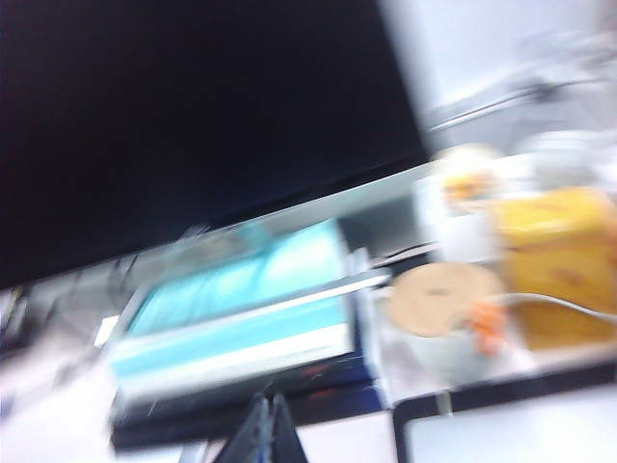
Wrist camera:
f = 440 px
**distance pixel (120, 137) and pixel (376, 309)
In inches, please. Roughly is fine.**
About 12 in.

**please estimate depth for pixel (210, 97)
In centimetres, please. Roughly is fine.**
40 cm from the camera.

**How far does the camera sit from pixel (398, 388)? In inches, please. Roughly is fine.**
17 in from the camera.

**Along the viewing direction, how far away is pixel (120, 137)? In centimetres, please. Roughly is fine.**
I'd say 42 cm.

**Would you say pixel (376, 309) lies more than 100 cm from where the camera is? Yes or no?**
No

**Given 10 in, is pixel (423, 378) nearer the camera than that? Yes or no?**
No

